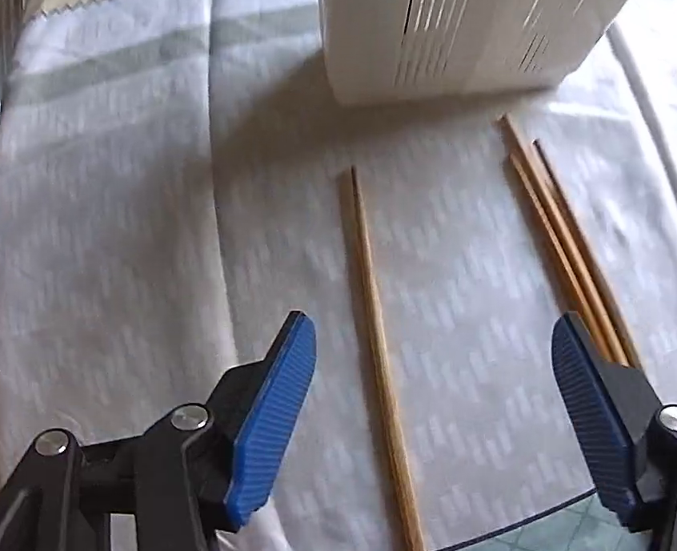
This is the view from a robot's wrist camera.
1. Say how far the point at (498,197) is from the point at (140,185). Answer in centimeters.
Around 18.1 cm
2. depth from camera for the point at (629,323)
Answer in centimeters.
Around 21.4 cm
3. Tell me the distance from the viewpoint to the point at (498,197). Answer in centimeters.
Around 23.0 cm
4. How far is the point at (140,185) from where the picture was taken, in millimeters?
Around 235 mm
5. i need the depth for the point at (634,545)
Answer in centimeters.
Around 18.9 cm
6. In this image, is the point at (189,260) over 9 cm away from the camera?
Yes
